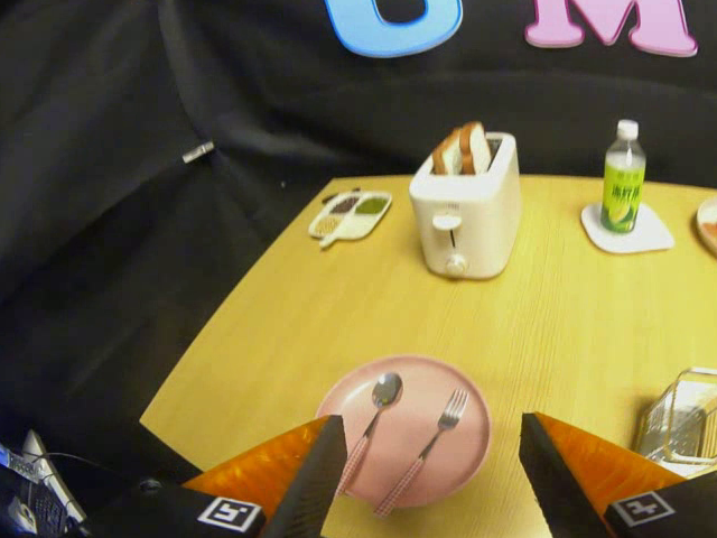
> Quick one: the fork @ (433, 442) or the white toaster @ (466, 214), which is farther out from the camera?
It would be the white toaster.
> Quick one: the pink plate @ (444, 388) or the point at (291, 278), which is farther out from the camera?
It would be the point at (291, 278).
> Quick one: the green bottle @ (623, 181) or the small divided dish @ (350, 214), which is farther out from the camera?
It would be the small divided dish.
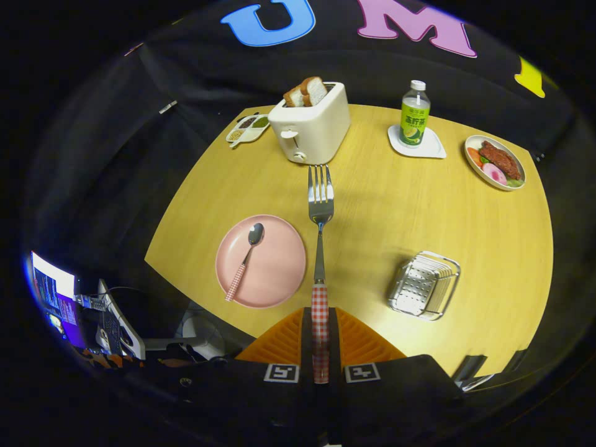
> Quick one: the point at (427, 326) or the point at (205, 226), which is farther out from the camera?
It would be the point at (205, 226).
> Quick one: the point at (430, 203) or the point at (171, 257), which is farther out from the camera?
It would be the point at (171, 257).
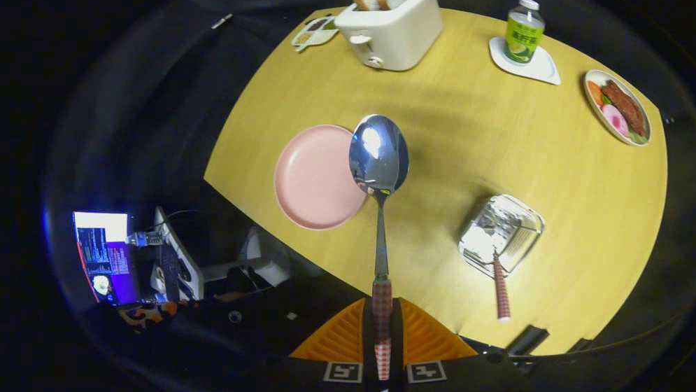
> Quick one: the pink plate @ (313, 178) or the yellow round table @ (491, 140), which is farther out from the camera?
It would be the pink plate.
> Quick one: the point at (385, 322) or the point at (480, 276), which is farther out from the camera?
It would be the point at (480, 276).
